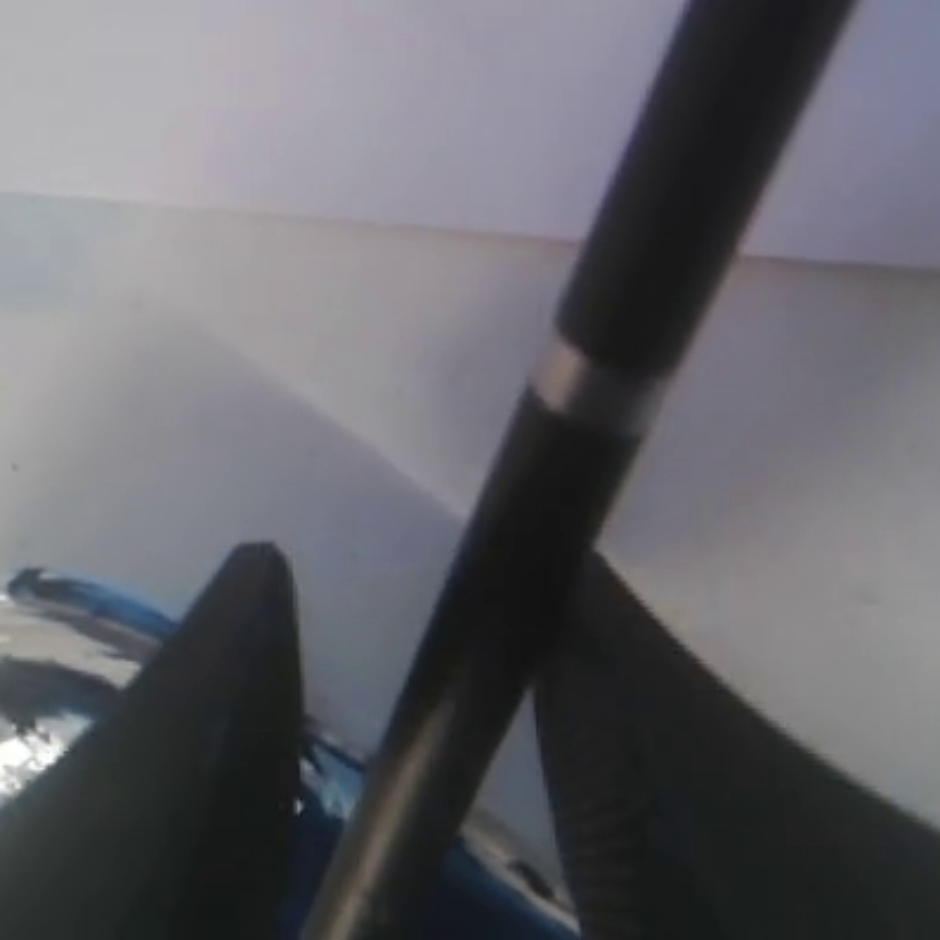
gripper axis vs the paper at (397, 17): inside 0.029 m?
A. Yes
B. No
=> B.
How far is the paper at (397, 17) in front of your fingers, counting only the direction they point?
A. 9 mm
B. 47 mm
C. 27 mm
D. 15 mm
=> C.
